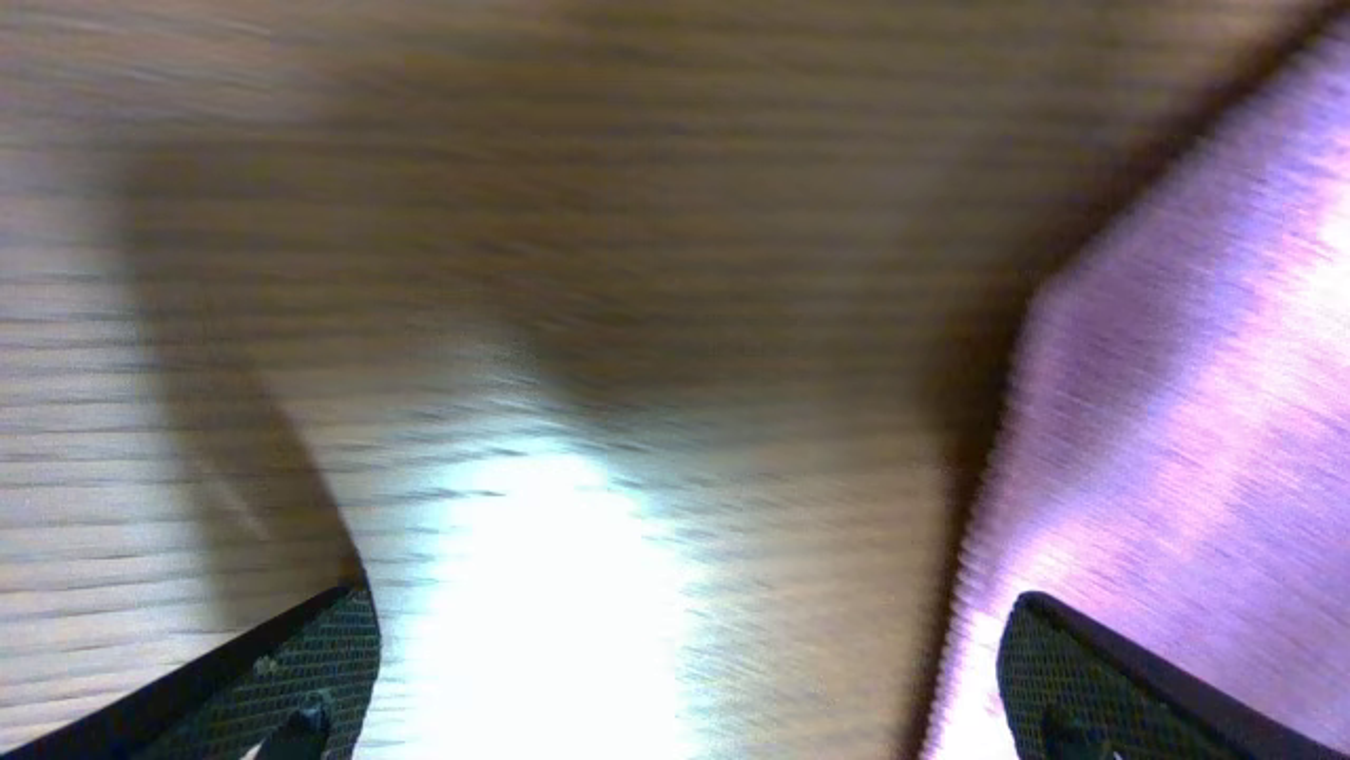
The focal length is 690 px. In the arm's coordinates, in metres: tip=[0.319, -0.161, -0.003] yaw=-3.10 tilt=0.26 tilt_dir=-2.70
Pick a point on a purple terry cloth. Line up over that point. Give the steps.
Purple terry cloth: at (1165, 509)
Spot straight below the gripper: (657, 578)
Error right in the image ~ 0.091 m
Error up in the image ~ 0.002 m
Image right, in the arm's axes = (cos(yaw), sin(yaw)) = (cos(-3.10), sin(-3.10)) = (-0.999, -0.042)
Image up, in the arm's axes = (-sin(yaw), cos(yaw)) = (0.042, -0.999)
Move = error right * image right + error up * image up = 0.091 * (-0.999, -0.042) + 0.002 * (0.042, -0.999) = (-0.091, -0.006) m
Target = tip + move = (0.319, -0.161) + (-0.091, -0.006) = (0.228, -0.167) m
Length of the move = sqrt((-0.091)**2 + (-0.006)**2) = 0.091 m
Lined up before the move (within 0.02 m)? 0.091 >= 0.02, so no
